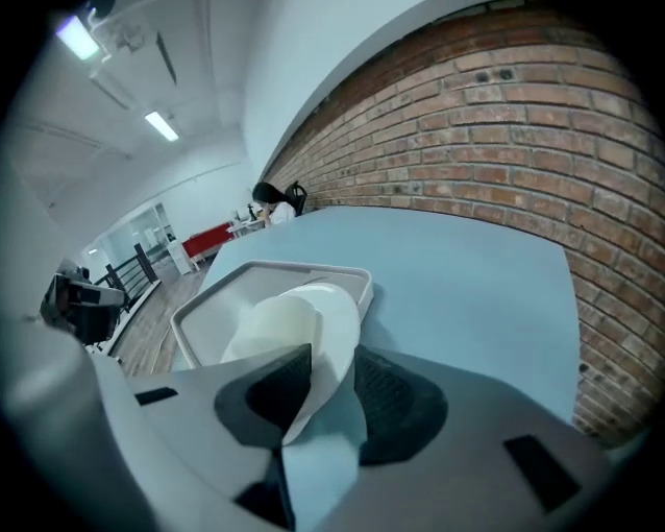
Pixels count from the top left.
- Do you have the tray in sight? Write 1 for yes and 0 for no.
- 1
- distance from camera to the point at (404, 284)? No need to be exact.
- around 230 mm
